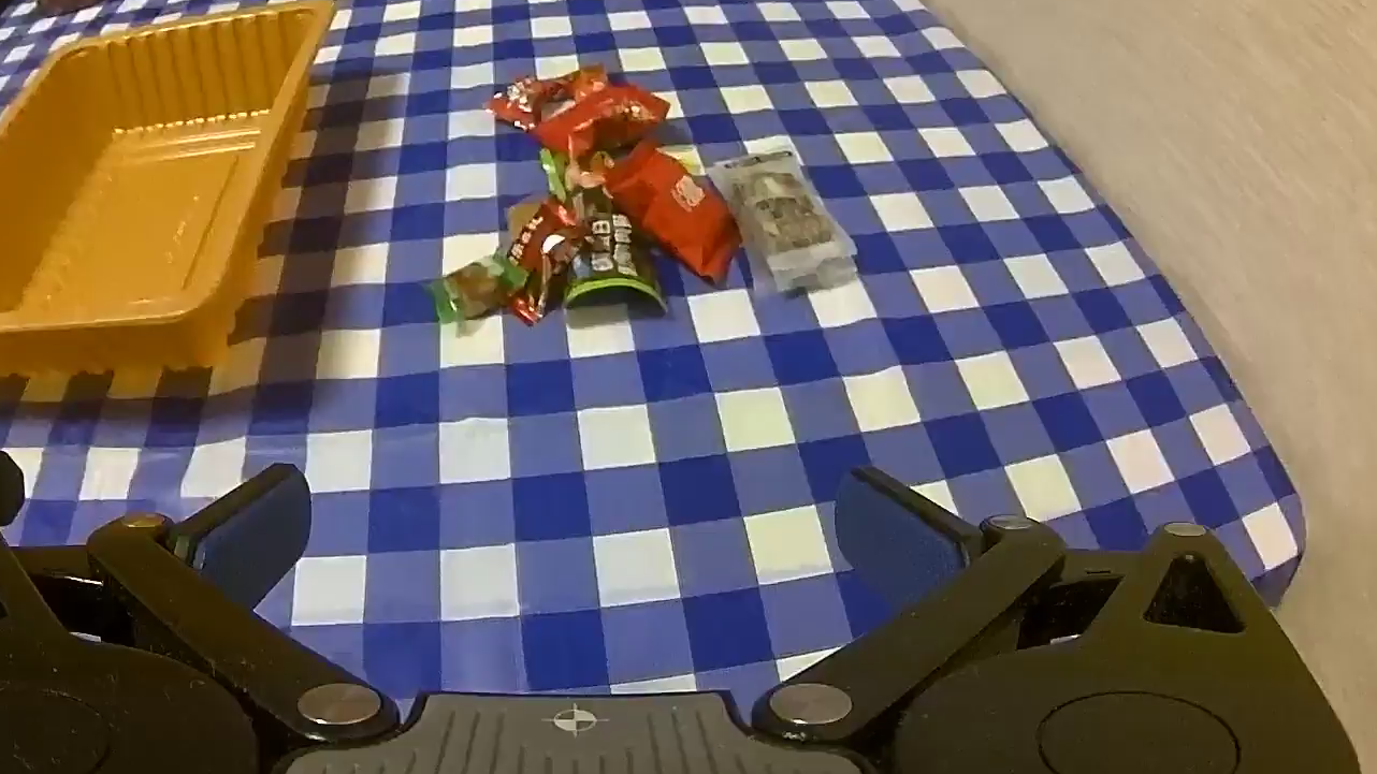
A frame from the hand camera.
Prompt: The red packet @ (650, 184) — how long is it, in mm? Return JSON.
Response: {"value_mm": 70}

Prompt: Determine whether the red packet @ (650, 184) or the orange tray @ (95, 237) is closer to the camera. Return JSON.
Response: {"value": "red packet"}

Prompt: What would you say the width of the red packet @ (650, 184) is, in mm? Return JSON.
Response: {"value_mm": 36}

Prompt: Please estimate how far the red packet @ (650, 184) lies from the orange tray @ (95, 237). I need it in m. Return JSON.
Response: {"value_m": 0.325}

